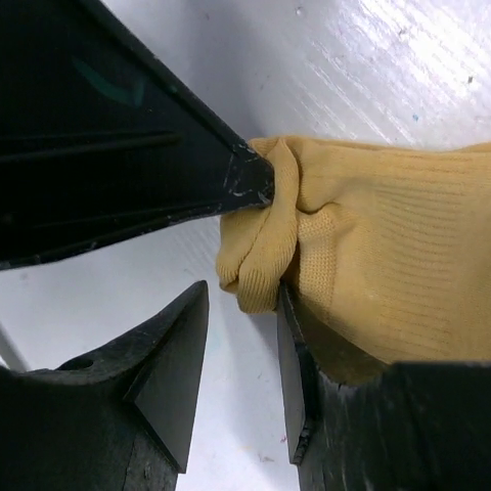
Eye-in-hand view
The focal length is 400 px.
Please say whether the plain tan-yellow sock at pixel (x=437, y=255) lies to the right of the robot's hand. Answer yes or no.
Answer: Yes
